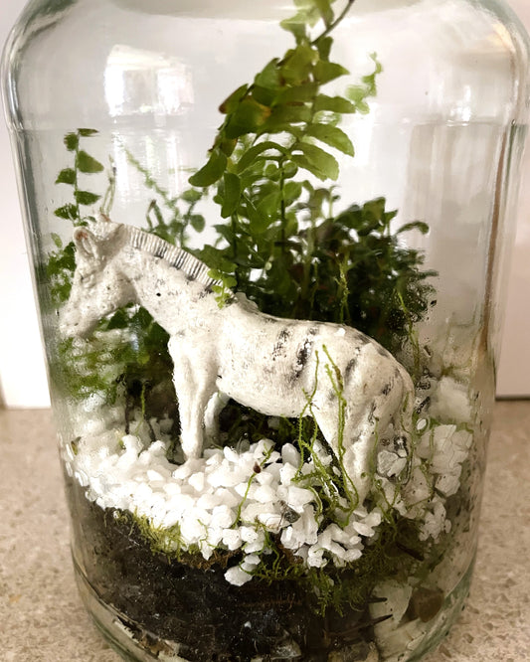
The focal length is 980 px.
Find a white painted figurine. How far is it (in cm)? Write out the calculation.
Position in the image: (243, 350)
Endpoints: (79, 260), (407, 436)
Apparent span = sqrt((407 - 79)^2 + (436 - 260)^2) = 372 px
Actual span ≈ 10.0 cm
Distance from the camera = focal length * actual span / apparent span = 980 * 10.0 / 372 = 26.3 cm
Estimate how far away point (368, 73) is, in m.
0.267
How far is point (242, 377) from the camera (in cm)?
26.3
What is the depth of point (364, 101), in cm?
26.9
